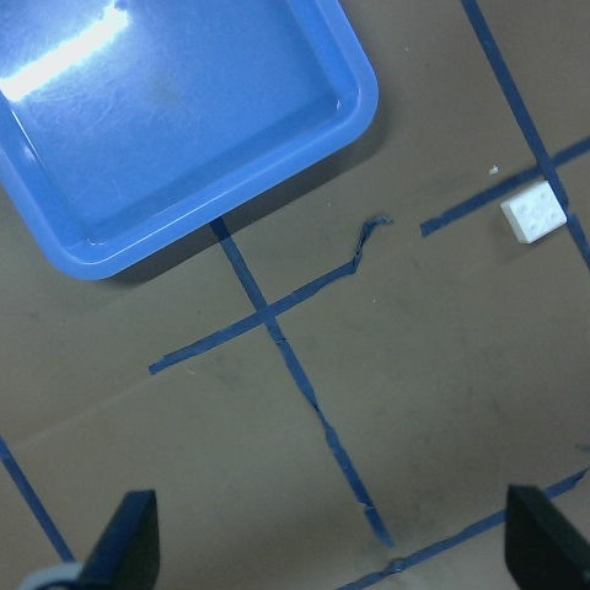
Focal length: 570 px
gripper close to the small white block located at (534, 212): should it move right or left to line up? right
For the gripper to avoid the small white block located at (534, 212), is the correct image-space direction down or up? down
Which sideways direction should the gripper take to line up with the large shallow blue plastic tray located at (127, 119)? left
